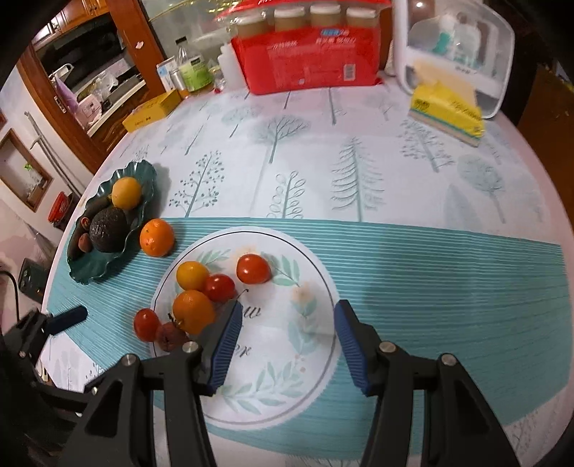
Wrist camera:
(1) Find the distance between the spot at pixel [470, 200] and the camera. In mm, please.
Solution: 200 millimeters
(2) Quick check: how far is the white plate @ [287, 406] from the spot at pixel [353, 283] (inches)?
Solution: 4.8 inches
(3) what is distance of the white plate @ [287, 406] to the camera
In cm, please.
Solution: 14.7 centimeters
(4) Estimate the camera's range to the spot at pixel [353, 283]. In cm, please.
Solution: 18.7 centimeters
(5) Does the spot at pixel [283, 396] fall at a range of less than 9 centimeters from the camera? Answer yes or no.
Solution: No
